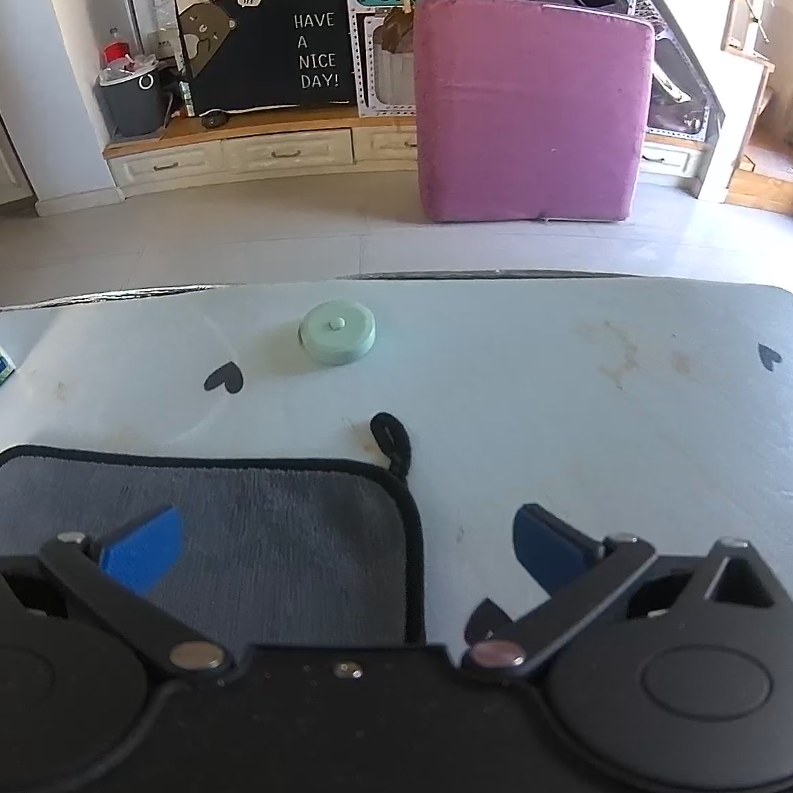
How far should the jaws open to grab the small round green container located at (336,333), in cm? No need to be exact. 5 cm
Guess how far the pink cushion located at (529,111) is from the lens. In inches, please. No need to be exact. 52 in
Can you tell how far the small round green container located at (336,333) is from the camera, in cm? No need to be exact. 34 cm
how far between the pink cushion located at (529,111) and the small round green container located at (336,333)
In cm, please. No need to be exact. 136 cm
